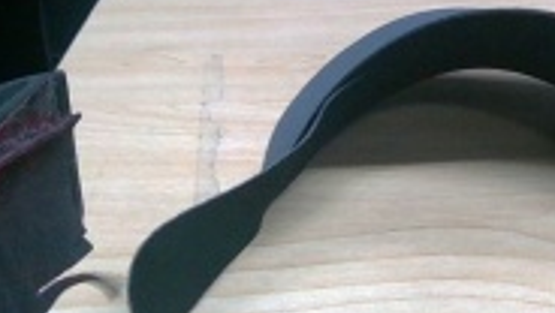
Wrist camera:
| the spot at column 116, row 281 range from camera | 21.2 cm. |
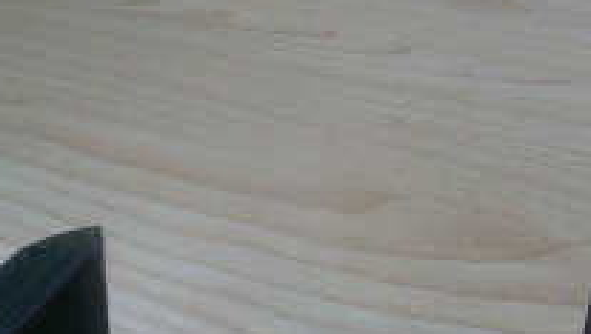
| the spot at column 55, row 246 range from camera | 8.6 cm. |
